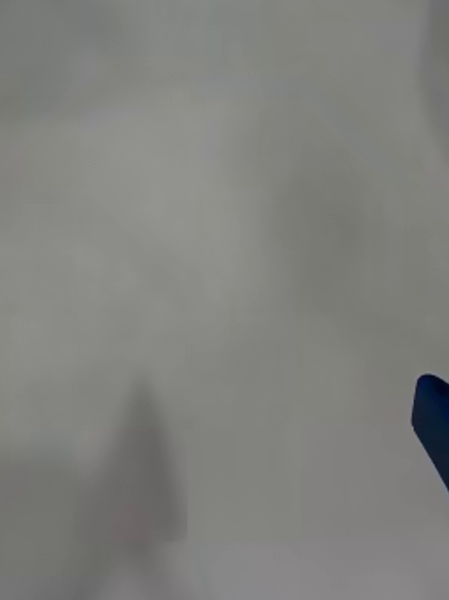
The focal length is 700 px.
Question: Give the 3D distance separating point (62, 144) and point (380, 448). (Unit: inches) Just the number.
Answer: 9

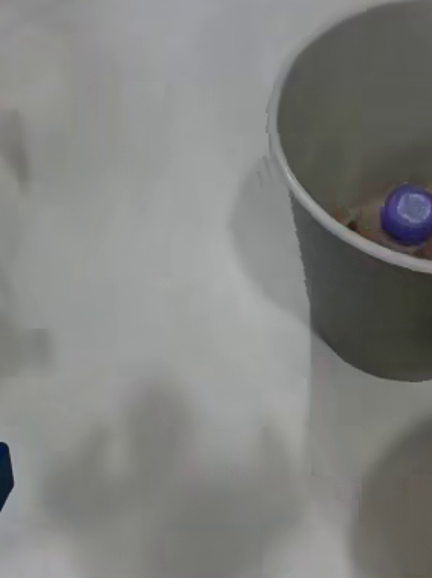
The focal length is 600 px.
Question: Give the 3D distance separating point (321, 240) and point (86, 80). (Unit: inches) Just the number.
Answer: 18

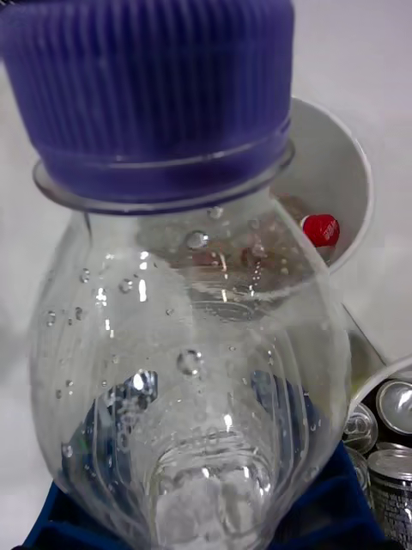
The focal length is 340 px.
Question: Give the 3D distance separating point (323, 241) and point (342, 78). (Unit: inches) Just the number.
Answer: 17

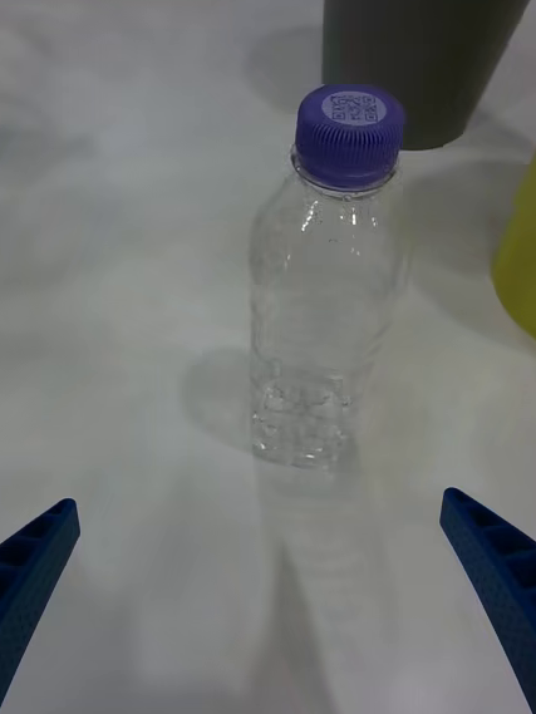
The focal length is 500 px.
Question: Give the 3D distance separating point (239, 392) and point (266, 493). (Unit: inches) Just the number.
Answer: 3

